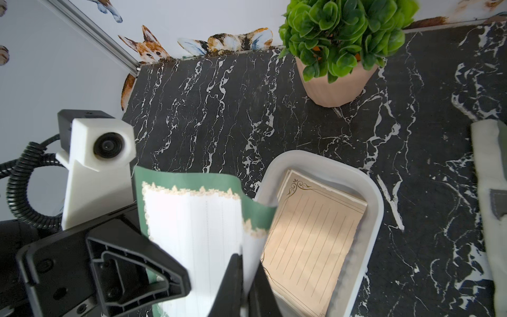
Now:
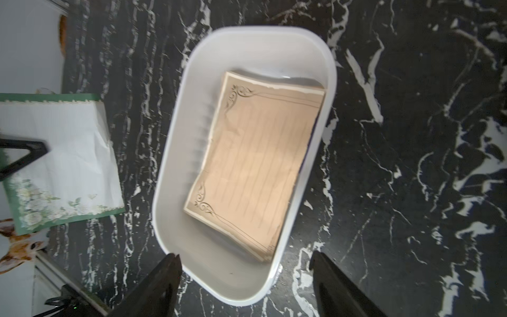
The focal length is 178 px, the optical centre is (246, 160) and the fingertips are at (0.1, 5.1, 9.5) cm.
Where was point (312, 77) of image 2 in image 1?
[356, 190]
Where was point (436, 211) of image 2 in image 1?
[445, 303]
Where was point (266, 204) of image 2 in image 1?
[318, 277]
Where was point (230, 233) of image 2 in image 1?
[284, 297]
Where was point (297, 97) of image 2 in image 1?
[346, 202]
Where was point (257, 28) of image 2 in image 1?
[324, 158]
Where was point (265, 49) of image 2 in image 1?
[325, 165]
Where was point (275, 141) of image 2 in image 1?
[327, 228]
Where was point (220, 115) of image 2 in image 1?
[283, 198]
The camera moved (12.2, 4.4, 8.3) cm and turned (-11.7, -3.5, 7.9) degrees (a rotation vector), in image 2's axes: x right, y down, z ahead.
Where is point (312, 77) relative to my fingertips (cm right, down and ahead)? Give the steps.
Match in image 1: (356, 190)
Lens distortion: small
Corrected for the turn = (356, 190) rotated by (11.7, 3.5, -7.9) degrees = (372, 137)
Parallax in x = 372 - 312 = 60 px
Pixels from centre = 372 - 246 = 126 px
Depth = (focal length * move right - pixels from centre * move ahead) / parallax = (178 * 12.2 - 126 * 8.3) / 60 = (2171.6 - 1045.8) / 60 = 1125.8 / 60 = 18.8 cm
Right of the camera ≈ 7.0 cm
Down from the camera ≈ -8.2 cm
Offset = (right, down, depth) - fingertips = (7.0, -8.2, 18.8) - (0.1, 5.1, 9.5) = (6.9, -13.3, 9.3) cm
Between the fingers? no
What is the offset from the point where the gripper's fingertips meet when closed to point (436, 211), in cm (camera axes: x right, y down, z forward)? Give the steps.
Match in image 1: (445, 303)
Lens distortion: small
Corrected for the turn = (445, 303) rotated by (11.7, 3.5, -7.9) degrees = (460, 232)
Parallax in x = 460 - 436 = 24 px
Pixels from centre = 460 - 246 = 214 px
Depth = (focal length * move right - pixels from centre * move ahead) / parallax = (178 * 12.2 - 214 * 8.3) / 24 = (2171.6 - 1776.2) / 24 = 395.4 / 24 = 16.5 cm
Right of the camera ≈ 17.8 cm
Down from the camera ≈ 4.4 cm
Offset = (right, down, depth) - fingertips = (17.8, 4.4, 16.5) - (0.1, 5.1, 9.5) = (17.7, -0.7, 7.0) cm
Between the fingers? no
